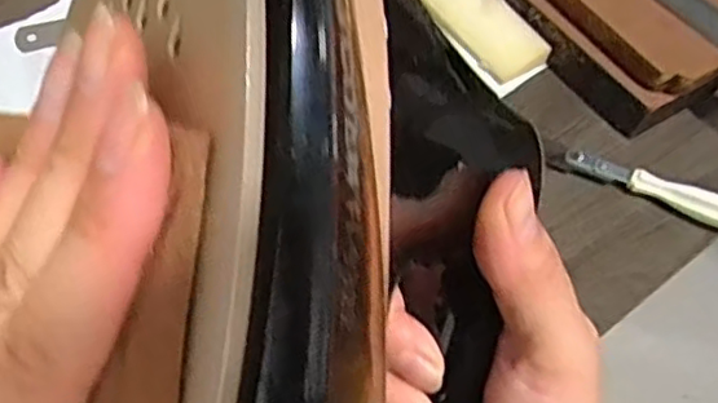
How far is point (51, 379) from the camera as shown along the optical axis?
11.1 cm

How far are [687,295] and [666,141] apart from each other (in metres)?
0.865

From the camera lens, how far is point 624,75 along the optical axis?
0.545 m

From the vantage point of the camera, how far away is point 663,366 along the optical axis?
1.231 metres

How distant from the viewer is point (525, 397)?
0.718 ft

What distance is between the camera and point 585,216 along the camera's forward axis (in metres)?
0.518

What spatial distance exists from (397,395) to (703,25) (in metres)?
0.438

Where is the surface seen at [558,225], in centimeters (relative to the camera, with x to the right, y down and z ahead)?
(12.7, 1.9, 51.9)

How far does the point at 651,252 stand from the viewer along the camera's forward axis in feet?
1.684

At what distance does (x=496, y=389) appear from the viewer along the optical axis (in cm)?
22.5

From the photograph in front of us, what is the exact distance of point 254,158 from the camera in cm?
11.8

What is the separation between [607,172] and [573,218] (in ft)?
0.130

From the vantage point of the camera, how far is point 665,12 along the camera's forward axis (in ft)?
1.837

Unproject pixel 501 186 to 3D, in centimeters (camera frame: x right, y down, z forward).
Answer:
(3.4, -0.3, 19.5)

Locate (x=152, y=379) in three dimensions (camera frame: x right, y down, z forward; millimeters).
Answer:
(-36, 31, 122)

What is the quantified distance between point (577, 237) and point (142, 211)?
43.6 centimetres
